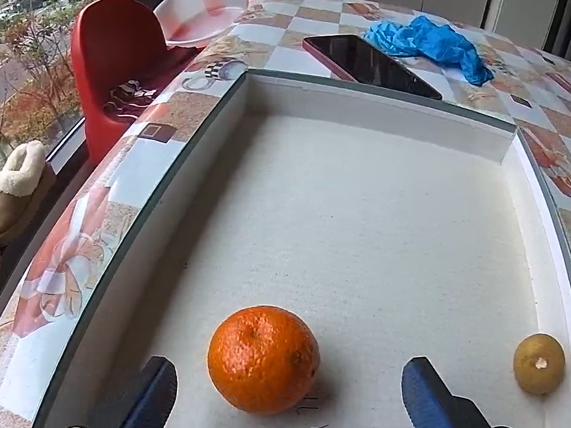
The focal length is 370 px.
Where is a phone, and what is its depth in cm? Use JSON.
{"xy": [349, 57], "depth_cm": 32.9}
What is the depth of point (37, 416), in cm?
9.8
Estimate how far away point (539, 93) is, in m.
0.36
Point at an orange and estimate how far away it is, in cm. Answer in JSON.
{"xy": [263, 361], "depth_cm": 11.5}
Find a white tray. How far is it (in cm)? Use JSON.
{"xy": [399, 224], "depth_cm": 19.9}
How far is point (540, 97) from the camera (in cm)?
35.1
